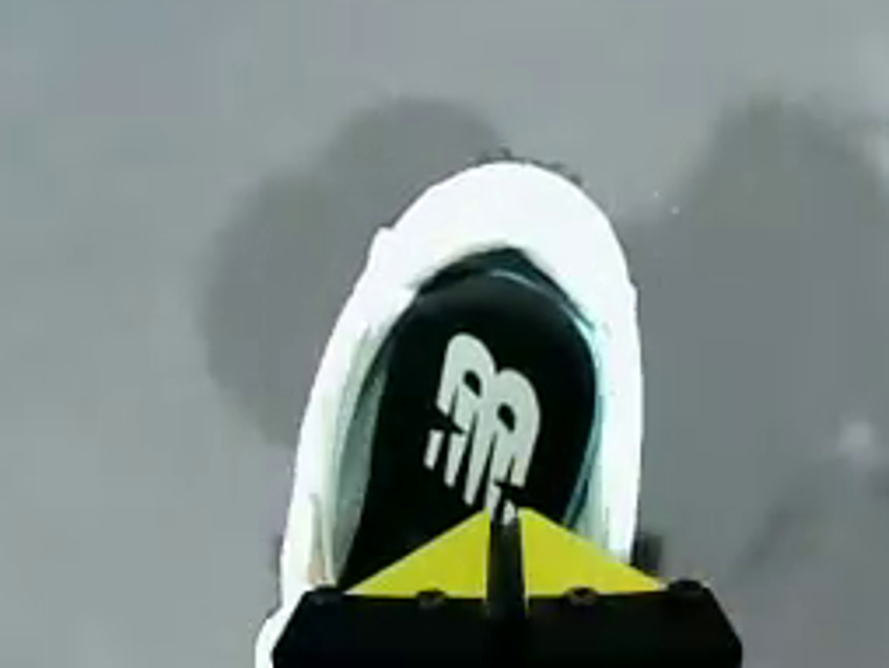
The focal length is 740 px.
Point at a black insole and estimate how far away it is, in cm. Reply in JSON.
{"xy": [484, 414], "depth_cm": 18.5}
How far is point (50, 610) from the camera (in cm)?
23.5
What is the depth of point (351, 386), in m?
0.177
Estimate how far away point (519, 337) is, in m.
0.175
